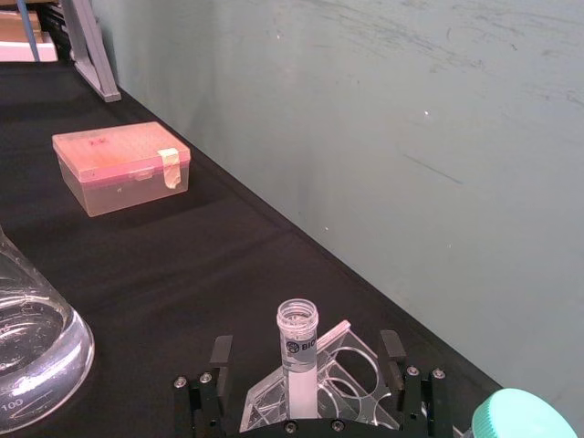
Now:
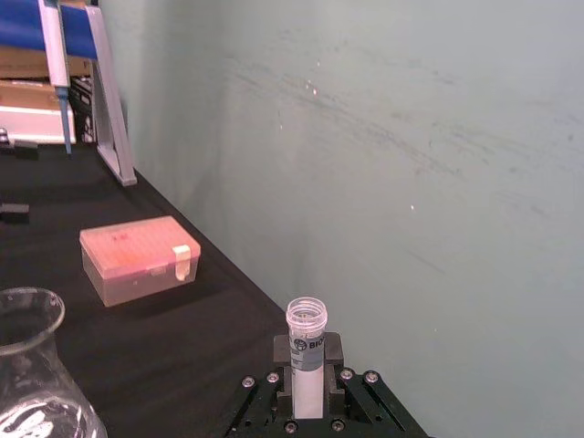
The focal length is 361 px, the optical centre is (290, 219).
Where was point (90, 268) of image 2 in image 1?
[69, 178]
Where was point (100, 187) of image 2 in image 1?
[80, 103]
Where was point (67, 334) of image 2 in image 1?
[47, 243]
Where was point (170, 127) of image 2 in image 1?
[159, 52]
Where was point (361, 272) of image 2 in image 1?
[371, 191]
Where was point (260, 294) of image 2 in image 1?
[260, 203]
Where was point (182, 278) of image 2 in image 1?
[172, 187]
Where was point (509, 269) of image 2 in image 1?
[535, 171]
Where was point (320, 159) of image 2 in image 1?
[323, 68]
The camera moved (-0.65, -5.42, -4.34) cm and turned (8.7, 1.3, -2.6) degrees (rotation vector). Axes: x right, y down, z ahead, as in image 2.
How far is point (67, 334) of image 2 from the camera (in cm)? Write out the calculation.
In image 1: (47, 243)
Lens distortion: small
With the camera's turn undone = (47, 243) rotated by (-8.7, -1.3, 2.6) degrees = (28, 288)
Shift in y = 288 - 334 = -46 px
Pixels from centre = 288 - 219 = 69 px
Depth = (focal length * move down - pixels from centre * move ahead) / shift = (361 * (-5.42) - 69 * (-4.34)) / (-46) = (-1956.62 - (-299.46)) / (-46) = -1657.16 / (-46) = 36.0 cm
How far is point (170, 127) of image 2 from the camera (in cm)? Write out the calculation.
In image 1: (159, 52)
Lens distortion: small
With the camera's turn undone = (159, 52) rotated by (-8.7, -1.3, 2.6) degrees = (164, 108)
Shift in y = 108 - 127 = -19 px
Pixels from centre = 108 - 219 = -111 px
Depth = (focal length * move down - pixels from centre * move ahead) / shift = (361 * (-5.42) - (-111) * (-4.34)) / (-19) = (-1956.62 - 481.74) / (-19) = -2438.36 / (-19) = 128.3 cm
